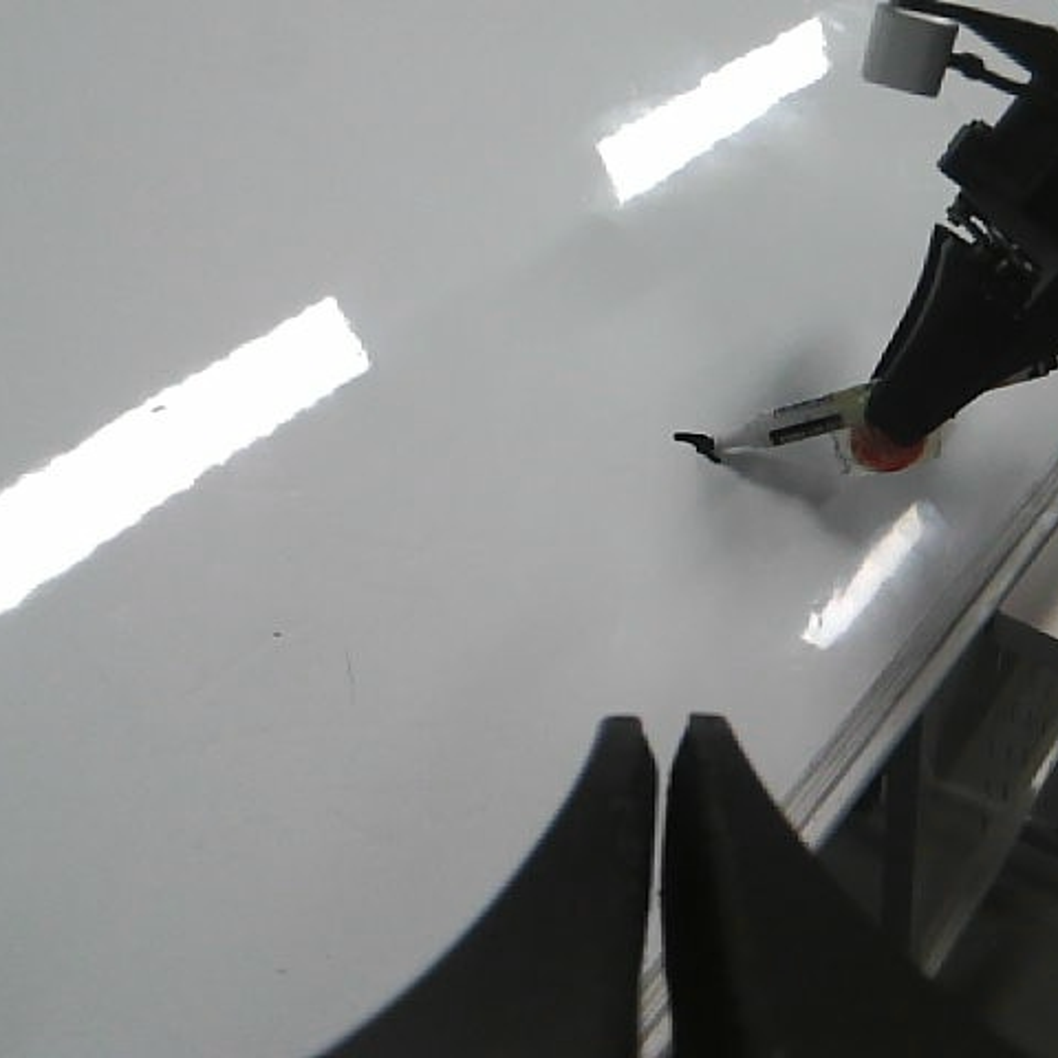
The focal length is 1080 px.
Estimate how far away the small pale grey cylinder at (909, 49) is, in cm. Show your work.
Actual size ≈ 2.6 cm
Endpoints: (869, 37), (949, 62)
Apparent size = √((949 − 869)² + (62 − 37)²) = 84 px
Depth = focal length × actual size / apparent size = 1080 × 2.6 / 84 = 33.4 cm
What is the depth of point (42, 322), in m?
0.333
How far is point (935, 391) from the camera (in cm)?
38.4
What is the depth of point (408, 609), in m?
0.344
